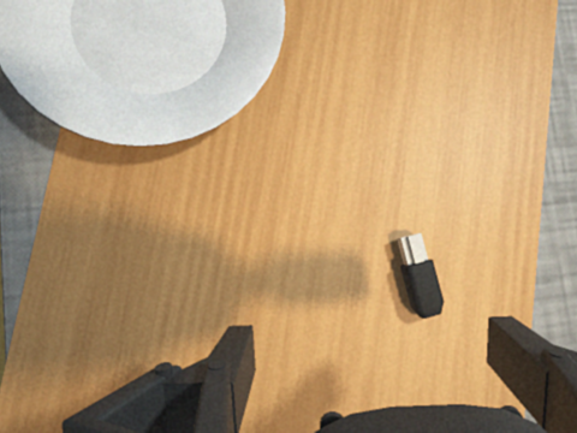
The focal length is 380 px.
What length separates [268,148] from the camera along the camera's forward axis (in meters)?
0.212

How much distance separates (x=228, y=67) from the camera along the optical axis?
0.206m

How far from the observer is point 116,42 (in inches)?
8.26

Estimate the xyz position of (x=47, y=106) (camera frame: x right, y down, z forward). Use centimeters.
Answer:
(-11.5, -5.3, 19.1)

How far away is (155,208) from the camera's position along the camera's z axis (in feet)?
0.677

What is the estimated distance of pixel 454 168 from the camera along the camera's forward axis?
21.6 centimetres

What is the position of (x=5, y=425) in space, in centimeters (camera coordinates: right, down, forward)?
(-13.5, 10.0, 19.3)

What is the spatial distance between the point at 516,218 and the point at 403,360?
0.346 feet

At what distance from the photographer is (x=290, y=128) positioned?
214mm

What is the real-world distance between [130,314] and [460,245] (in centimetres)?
18.2

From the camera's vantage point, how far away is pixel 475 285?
0.210m

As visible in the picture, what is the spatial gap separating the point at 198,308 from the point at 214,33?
149mm

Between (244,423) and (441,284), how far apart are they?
0.129m

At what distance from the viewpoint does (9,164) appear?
20.6 centimetres
